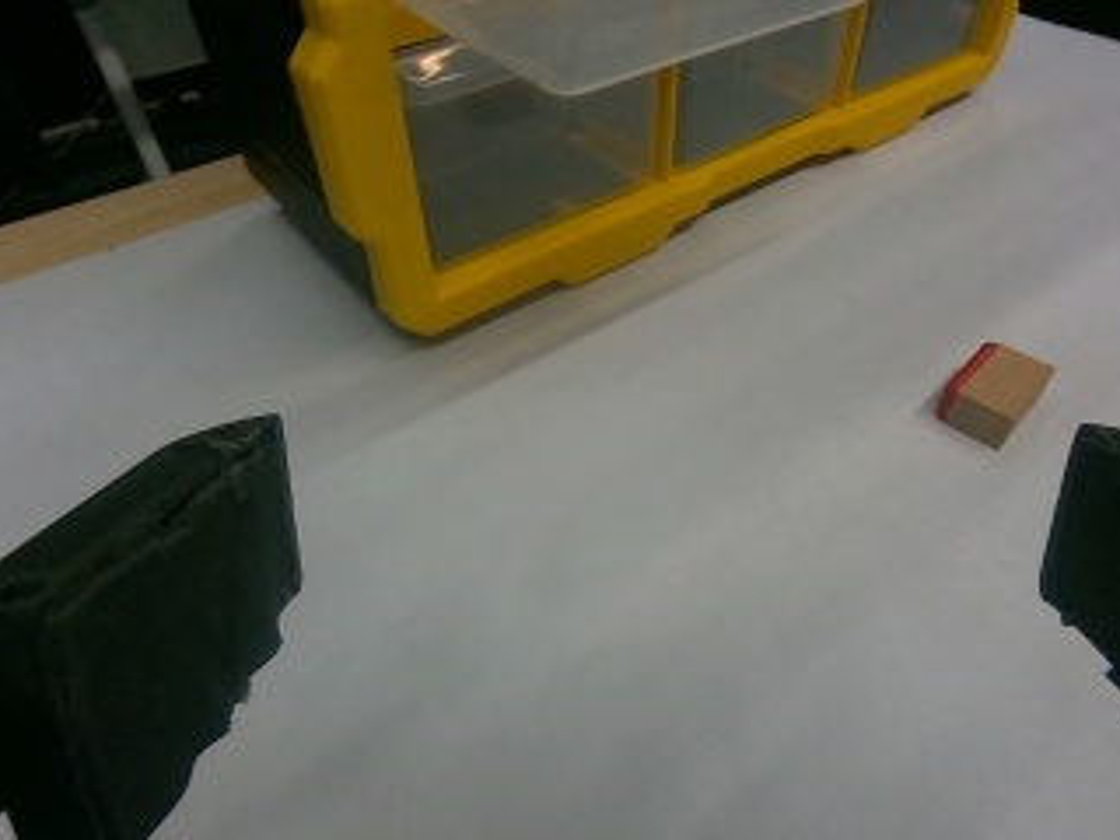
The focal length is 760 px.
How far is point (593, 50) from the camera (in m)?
0.169
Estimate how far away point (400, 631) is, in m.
0.210
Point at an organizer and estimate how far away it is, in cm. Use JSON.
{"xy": [558, 194], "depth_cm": 29.8}
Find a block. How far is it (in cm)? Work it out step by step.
Position in the image: (992, 390)
Edges: (958, 371), (1027, 412)
Size in the image = √((1027 − 958)² + (412 − 371)²) = 80 px
Real size ≈ 2.5 cm
Distance from the camera = focal length × real size ÷ size in the image = 760 × 2.5 ÷ 80 = 23.8 cm
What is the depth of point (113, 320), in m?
0.306
